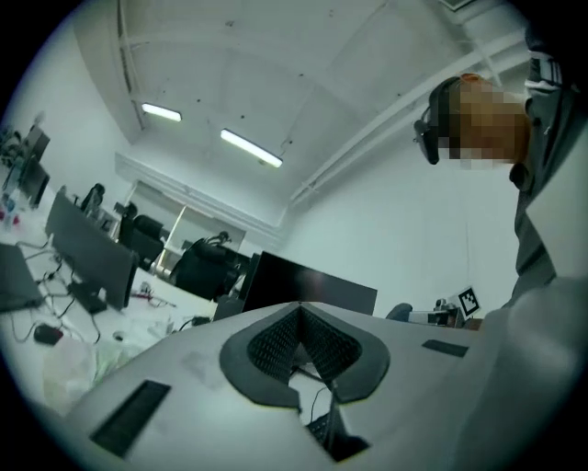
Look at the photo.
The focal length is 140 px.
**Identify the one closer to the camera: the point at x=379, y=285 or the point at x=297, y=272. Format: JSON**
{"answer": "point at x=297, y=272"}

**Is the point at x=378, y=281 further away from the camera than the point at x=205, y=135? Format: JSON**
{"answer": false}

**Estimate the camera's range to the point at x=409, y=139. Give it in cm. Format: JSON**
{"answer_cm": 118.0}

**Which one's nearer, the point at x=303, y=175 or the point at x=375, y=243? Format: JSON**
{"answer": "point at x=375, y=243"}

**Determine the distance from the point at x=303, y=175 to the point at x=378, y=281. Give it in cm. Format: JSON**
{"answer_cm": 264.8}

